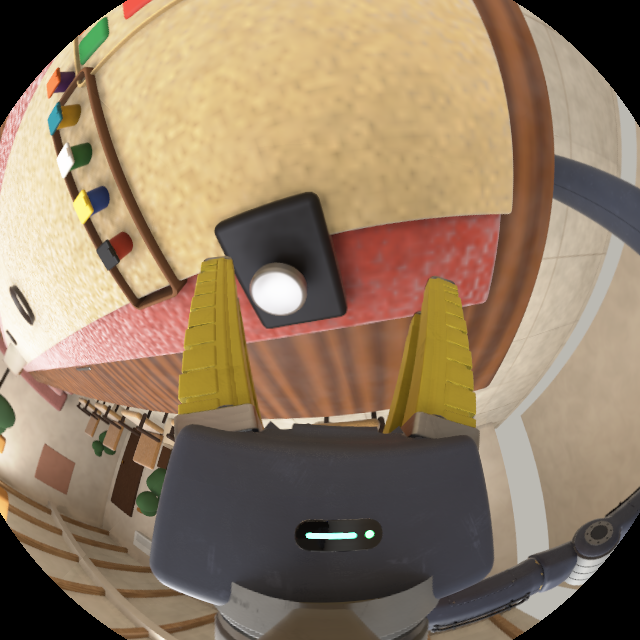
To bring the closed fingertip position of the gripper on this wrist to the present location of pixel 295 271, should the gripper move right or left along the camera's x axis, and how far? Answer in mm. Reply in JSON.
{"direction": "left", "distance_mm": 24}

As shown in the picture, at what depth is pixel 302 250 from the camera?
168 mm

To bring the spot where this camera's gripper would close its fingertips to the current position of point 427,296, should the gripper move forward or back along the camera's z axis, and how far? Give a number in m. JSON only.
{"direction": "back", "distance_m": 0.030}

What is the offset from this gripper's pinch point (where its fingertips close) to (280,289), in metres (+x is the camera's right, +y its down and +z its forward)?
(-0.035, -0.003, 0.014)

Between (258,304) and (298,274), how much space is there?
40mm

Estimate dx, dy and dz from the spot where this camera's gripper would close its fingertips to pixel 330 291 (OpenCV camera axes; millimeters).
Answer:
(2, -5, 48)

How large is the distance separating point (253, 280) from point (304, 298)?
0.04m

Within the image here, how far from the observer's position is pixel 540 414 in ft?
7.16

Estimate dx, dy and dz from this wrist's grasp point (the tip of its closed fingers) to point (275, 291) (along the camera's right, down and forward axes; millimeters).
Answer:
(-39, -2, 15)

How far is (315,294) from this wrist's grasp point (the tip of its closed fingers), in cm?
5.1

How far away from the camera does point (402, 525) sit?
0.03 meters

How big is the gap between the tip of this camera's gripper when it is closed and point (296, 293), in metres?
0.03

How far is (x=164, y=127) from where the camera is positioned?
10.0 centimetres

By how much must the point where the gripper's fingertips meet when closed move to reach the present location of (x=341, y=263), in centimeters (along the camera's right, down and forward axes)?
(1.3, -3.3, 5.6)

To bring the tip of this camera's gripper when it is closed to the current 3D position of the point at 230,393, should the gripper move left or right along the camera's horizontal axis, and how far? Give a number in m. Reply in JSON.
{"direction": "left", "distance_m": 0.034}

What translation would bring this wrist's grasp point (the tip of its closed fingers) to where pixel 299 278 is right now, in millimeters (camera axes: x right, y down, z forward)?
(-21, -10, 10)

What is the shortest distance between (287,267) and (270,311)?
40 millimetres

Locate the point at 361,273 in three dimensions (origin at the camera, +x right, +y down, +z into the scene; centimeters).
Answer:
(3.9, -4.4, 20.8)

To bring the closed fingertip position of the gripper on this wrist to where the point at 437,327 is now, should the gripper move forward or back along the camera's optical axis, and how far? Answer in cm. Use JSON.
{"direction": "back", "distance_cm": 5.2}

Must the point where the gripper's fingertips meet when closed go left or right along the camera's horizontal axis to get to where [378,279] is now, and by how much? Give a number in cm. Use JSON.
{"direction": "right", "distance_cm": 5.0}
